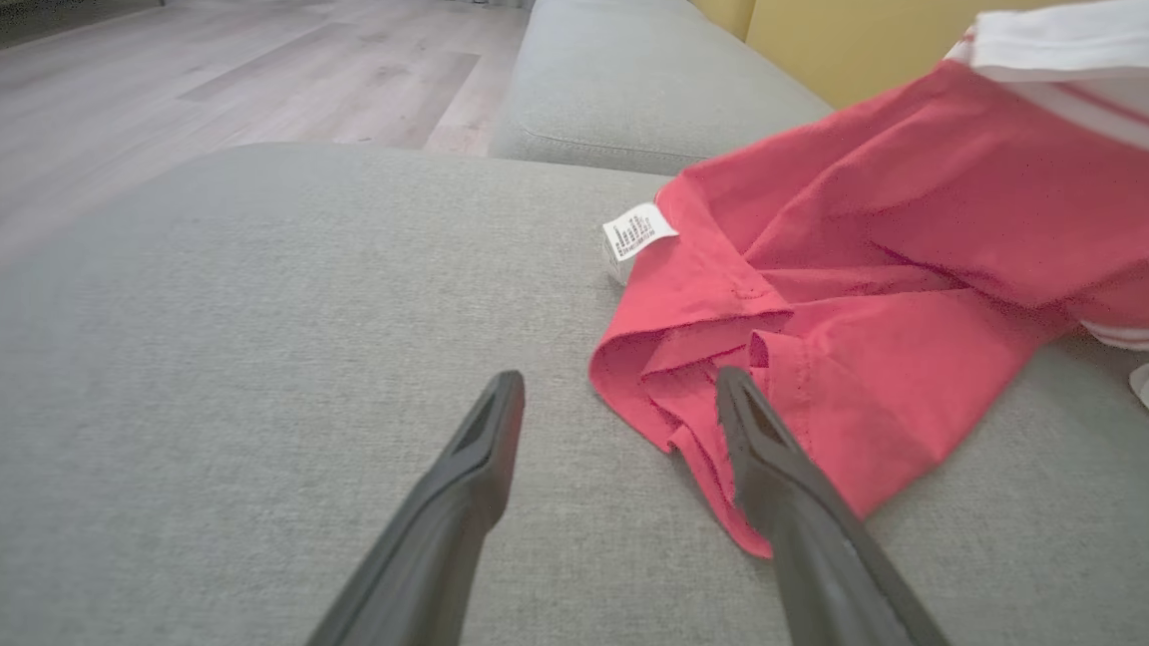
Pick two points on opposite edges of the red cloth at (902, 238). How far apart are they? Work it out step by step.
Actual size: about 16.7 cm
Opposite edges: (840, 111), (987, 408)
Size in the image = sqrt((987 - 840)^2 + (408 - 111)^2) = 331 px
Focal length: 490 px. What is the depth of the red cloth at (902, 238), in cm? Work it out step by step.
Depth = focal length * actual size / size in the image = 490 * 16.7 / 331 = 24.7 cm
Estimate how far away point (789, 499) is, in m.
0.07
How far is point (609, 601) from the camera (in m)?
0.15
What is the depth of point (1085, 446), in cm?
22.6
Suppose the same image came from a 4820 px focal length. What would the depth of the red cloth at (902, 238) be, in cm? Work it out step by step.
Depth = focal length * actual size / size in the image = 4820 * 16.7 / 331 = 243.2 cm
